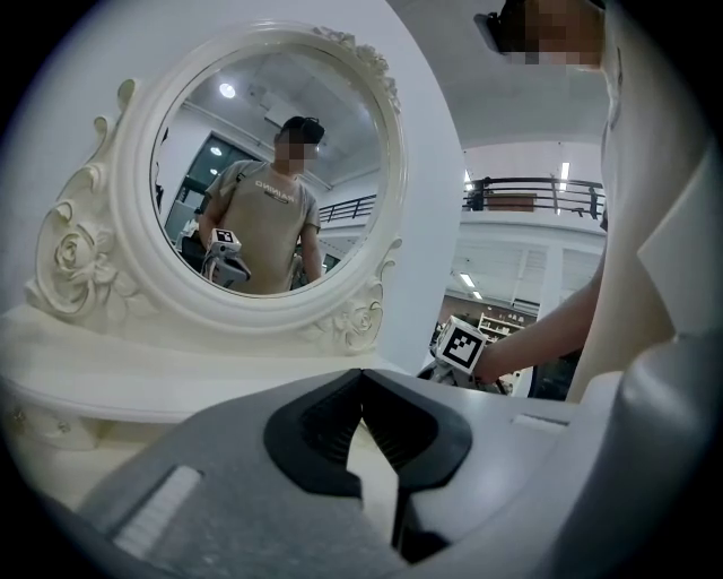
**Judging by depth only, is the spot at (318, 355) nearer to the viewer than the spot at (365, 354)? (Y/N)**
Y

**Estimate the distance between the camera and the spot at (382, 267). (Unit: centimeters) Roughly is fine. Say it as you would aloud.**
forty-two centimetres

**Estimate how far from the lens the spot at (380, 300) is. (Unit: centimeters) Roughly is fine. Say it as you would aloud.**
forty-four centimetres

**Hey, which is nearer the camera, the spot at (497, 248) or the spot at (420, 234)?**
the spot at (420, 234)

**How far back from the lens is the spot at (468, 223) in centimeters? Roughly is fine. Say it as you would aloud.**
two hundred fifty-five centimetres

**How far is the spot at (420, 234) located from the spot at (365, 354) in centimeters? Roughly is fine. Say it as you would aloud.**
forty-three centimetres

